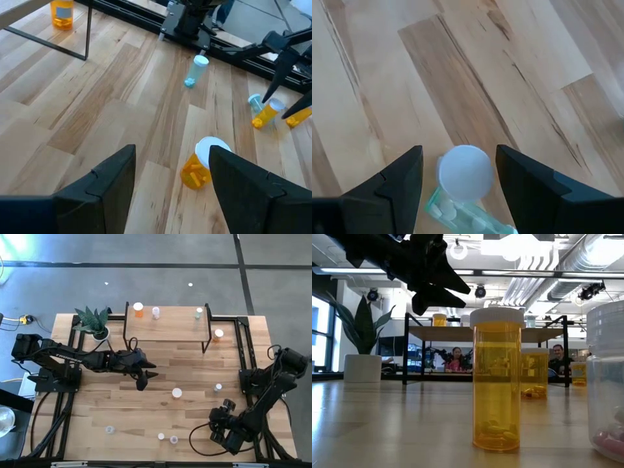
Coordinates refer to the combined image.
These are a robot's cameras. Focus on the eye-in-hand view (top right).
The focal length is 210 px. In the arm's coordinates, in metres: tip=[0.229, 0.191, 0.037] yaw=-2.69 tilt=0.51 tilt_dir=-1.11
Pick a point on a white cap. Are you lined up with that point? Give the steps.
White cap: at (465, 175)
Going straight down, the gripper lands at: (462, 153)
Offset right in the picture ≈ 0.001 m
Offset up in the picture ≈ -0.011 m
Picture right, in the arm's axes = (cos(yaw), sin(yaw)) = (cos(-2.69), sin(-2.69)) = (-0.900, -0.436)
Picture up, in the arm's axes = (-sin(yaw), cos(yaw)) = (0.436, -0.900)
Move = offset right × picture right + offset up × picture up = 0.001 × (-0.900, -0.436) + (-0.011) × (0.436, -0.900) = (-0.006, 0.009) m
Target = tip + move = (0.229, 0.191) + (-0.006, 0.009) = (0.223, 0.200) m
Distance to move = √((-0.006)² + 0.009²) = 0.011 m
Lined up (within 0.02 m)? 0.011 < 0.02, so yes
